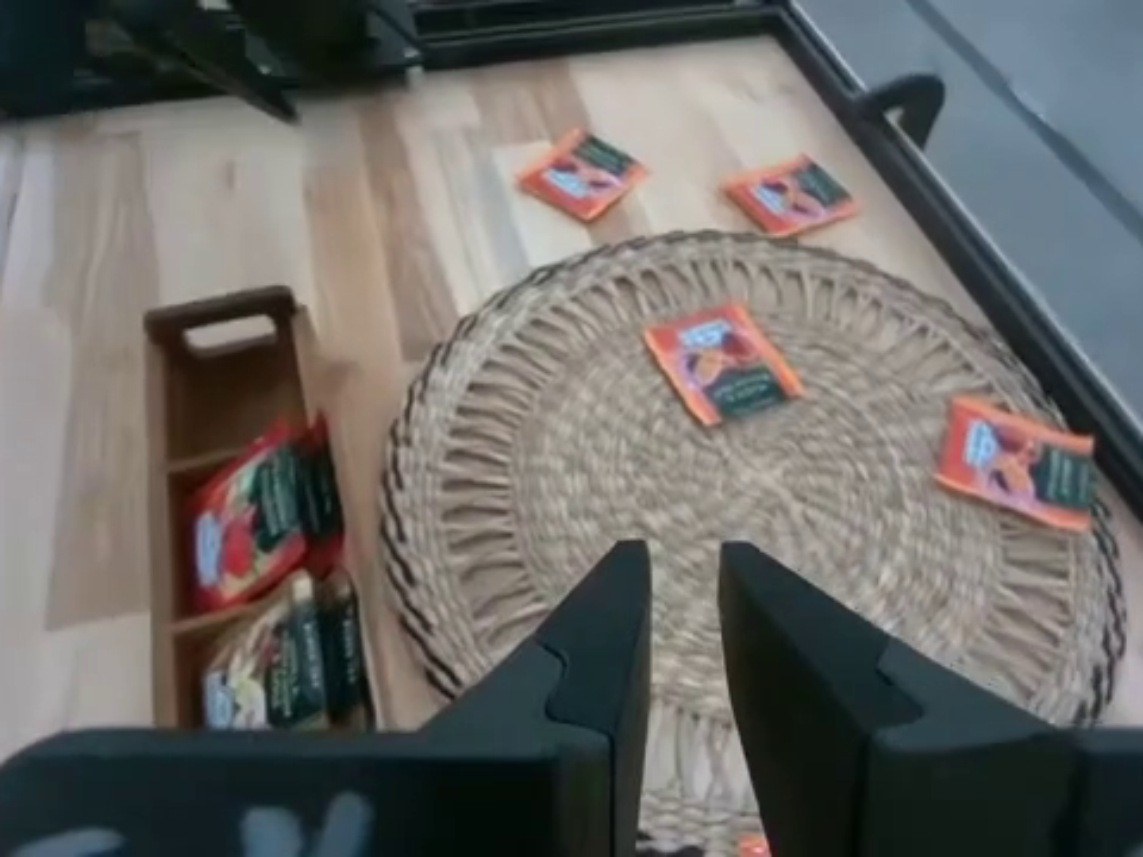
The physical width of the orange paper tea sachet at pixel (1013,463) comes out to 0.08m.
Between the orange paper tea sachet at pixel (1013,463) and the red tea sachet at pixel (789,194), the object deeper in the scene is the red tea sachet.
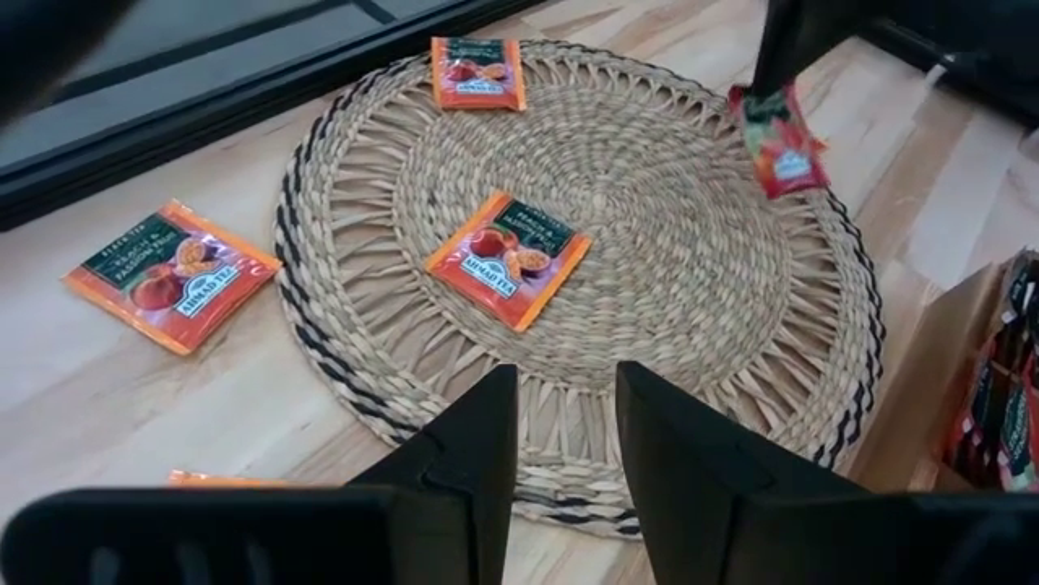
The physical width of the orange sachet at pixel (513,252) comes out to 0.06m.
Between the orange sachet at pixel (513,252) and the red tea sachet at pixel (478,67), the object deeper in the scene is the red tea sachet.
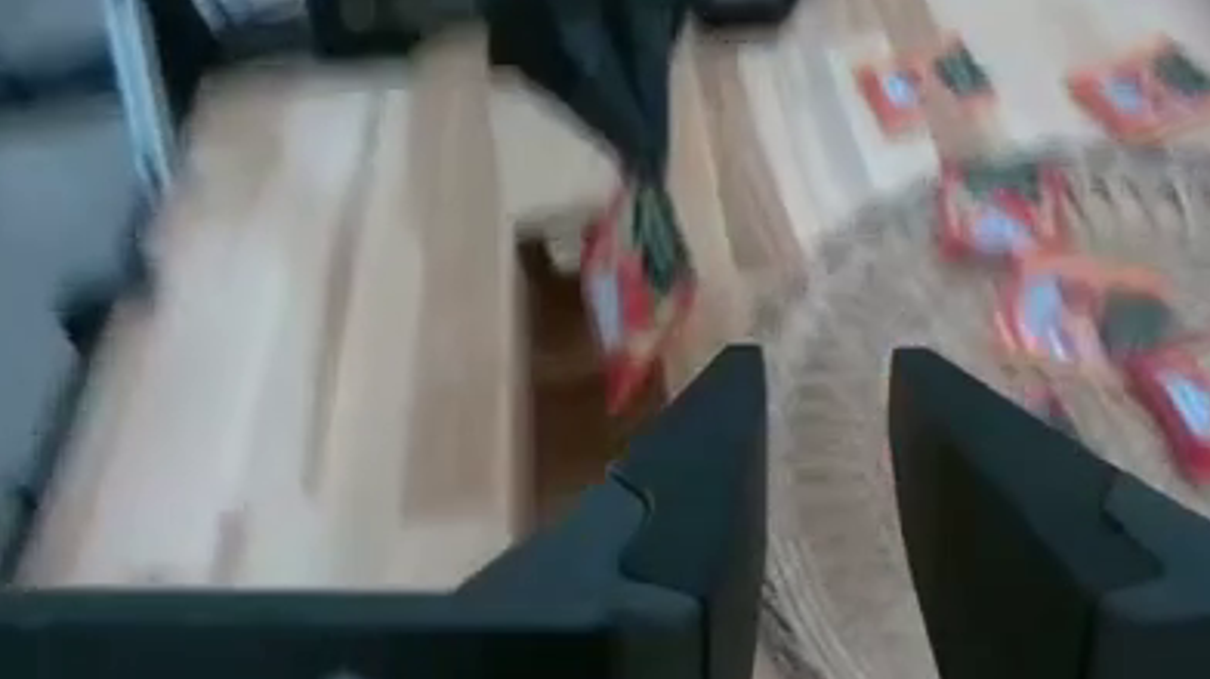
The physical width of the red strawberry sachet at pixel (637,273) comes out to 0.04m.
